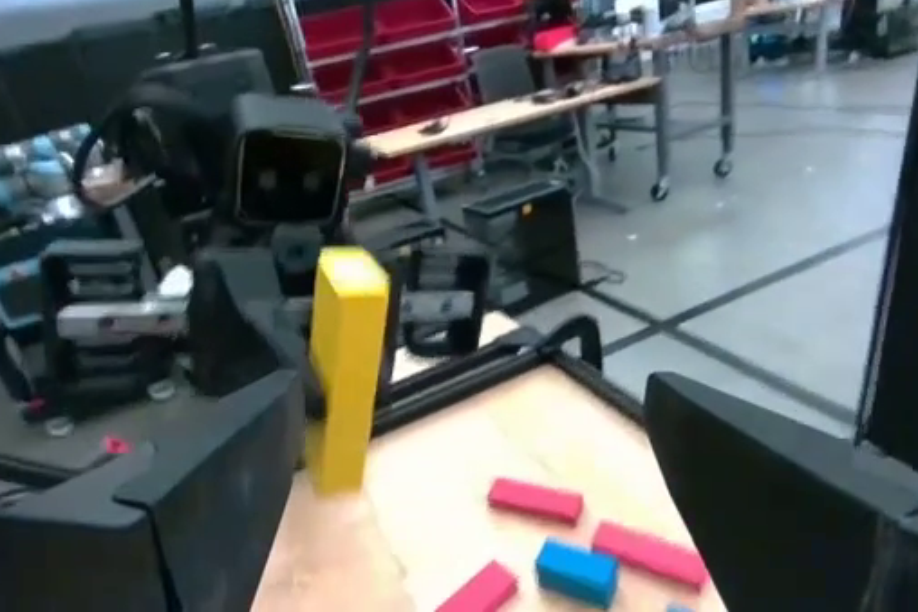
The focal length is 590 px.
Along the viewing direction, how far away is the yellow block at (347,363)?
Options: 85 millimeters | 168 millimeters | 22 millimeters | 43 millimeters
=> 168 millimeters
Determine the length of the yellow block at (347,363).
Options: 80 millimeters | 151 millimeters
=> 80 millimeters
